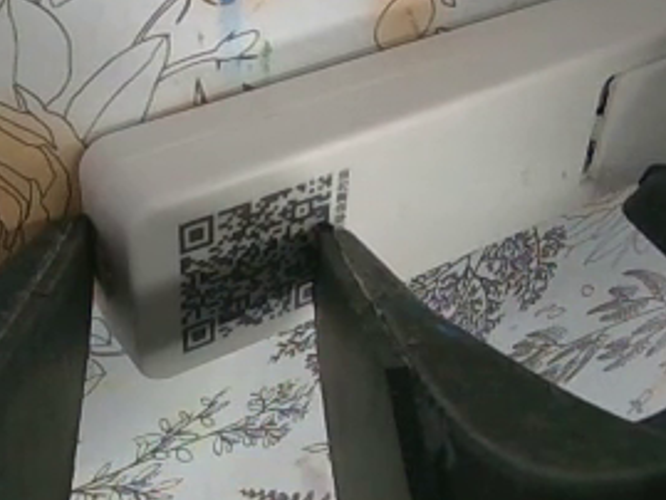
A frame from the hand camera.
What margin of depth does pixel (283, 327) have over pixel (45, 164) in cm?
2.3 cm
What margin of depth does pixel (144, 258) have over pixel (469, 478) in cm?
6.4 cm
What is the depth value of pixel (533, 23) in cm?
16.8 cm
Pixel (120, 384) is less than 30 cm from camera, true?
yes
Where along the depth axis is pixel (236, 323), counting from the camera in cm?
15.2 cm
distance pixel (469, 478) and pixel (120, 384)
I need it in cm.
11.5 cm
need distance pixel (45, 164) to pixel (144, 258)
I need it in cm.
2.1 cm
